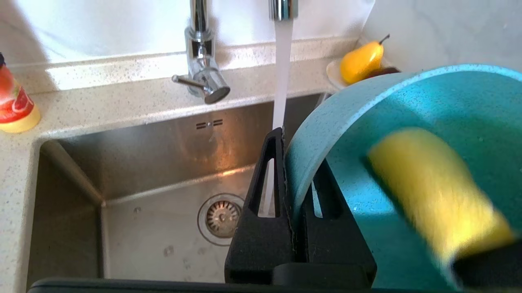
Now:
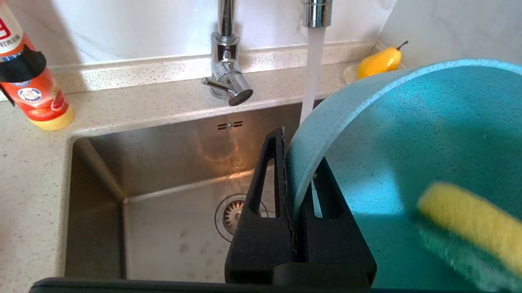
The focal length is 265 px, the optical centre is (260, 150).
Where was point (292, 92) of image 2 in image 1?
[273, 88]
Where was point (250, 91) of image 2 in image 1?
[227, 88]
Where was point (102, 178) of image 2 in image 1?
[77, 181]
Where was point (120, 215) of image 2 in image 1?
[99, 219]
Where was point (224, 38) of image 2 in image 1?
[198, 33]
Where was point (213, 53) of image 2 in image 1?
[188, 49]
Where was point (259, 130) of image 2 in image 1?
[240, 128]
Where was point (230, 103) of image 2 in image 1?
[206, 101]
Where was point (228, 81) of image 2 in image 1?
[204, 79]
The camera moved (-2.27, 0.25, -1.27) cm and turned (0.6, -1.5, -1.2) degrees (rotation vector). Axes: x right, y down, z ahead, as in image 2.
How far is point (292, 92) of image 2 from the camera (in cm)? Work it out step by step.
In image 1: (273, 88)
Lens distortion: small
Corrected for the turn = (273, 88) rotated by (-0.6, 1.5, 1.2) degrees = (281, 91)
Shift in x = 281 - 292 = -11 px
Pixels from centre = 281 - 260 = 21 px
Depth = (focal length × move right - pixels from centre × move ahead) / shift = (265 × (-2.27) - 21 × (-1.27)) / (-11) = (-601.55 - (-26.67)) / (-11) = -574.88 / (-11) = 52.3 cm
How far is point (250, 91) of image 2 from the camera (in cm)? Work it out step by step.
In image 1: (227, 88)
Lens distortion: small
Corrected for the turn = (227, 88) rotated by (-0.6, 1.5, 1.2) degrees = (235, 90)
Shift in x = 235 - 250 = -15 px
Pixels from centre = 235 - 260 = -25 px
Depth = (focal length × move right - pixels from centre × move ahead) / shift = (265 × (-2.27) - (-25) × (-1.27)) / (-15) = (-601.55 - 31.75) / (-15) = -633.3 / (-15) = 42.2 cm
